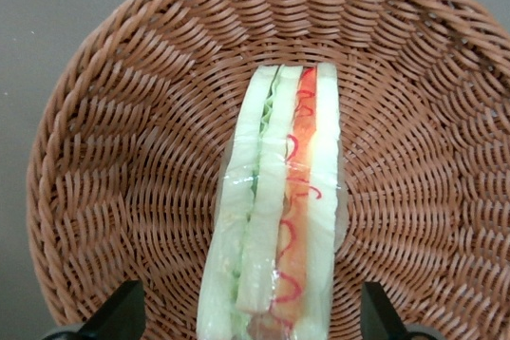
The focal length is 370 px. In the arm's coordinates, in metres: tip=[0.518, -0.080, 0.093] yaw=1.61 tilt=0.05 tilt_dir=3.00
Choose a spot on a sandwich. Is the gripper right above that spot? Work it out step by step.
Sandwich: pixel (272, 232)
Where the gripper would land: (255, 288)
Offset right in the picture ≈ 0.007 m
Offset up in the picture ≈ 0.031 m
Picture right, in the arm's axes = (cos(yaw), sin(yaw)) = (cos(1.61), sin(1.61)) = (-0.039, 0.999)
Picture up, in the arm's axes = (-sin(yaw), cos(yaw)) = (-0.999, -0.039)
Move = offset right * picture right + offset up * picture up = 0.007 * (-0.039, 0.999) + 0.031 * (-0.999, -0.039) = (-0.031, 0.006) m
Target = tip + move = (0.518, -0.080) + (-0.031, 0.006) = (0.487, -0.074) m
Length of the move = sqrt((-0.031)^2 + 0.006^2) = 0.032 m
Lined up (within 0.02 m)? 0.032 >= 0.02, so no
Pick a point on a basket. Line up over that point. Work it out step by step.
Basket: pixel (450, 108)
Where the gripper would land: (255, 288)
Offset right in the picture ≈ 0.115 m
Offset up in the picture ≈ 0.082 m
Picture right, in the arm's axes = (cos(yaw), sin(yaw)) = (cos(1.61), sin(1.61)) = (-0.039, 0.999)
Picture up, in the arm's axes = (-sin(yaw), cos(yaw)) = (-0.999, -0.039)
Move = offset right * picture right + offset up * picture up = 0.115 * (-0.039, 0.999) + 0.082 * (-0.999, -0.039) = (-0.086, 0.112) m
Target = tip + move = (0.518, -0.080) + (-0.086, 0.112) = (0.432, 0.032) m
Length of the move = sqrt((-0.086)^2 + 0.112^2) = 0.141 m
Already lined up (within 0.02 m)? 0.141 >= 0.02, so no
